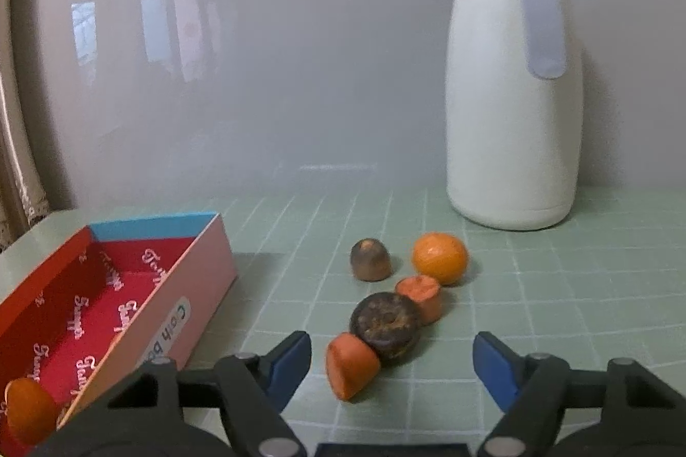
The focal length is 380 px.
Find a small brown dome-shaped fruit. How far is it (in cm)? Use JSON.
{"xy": [369, 254], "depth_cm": 28.2}
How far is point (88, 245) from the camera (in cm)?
28.8
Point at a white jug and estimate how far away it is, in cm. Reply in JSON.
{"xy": [515, 59], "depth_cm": 26.1}
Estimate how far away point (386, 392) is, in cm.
19.9
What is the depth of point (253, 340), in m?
0.241
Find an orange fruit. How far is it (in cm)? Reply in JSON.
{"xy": [441, 257], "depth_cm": 26.2}
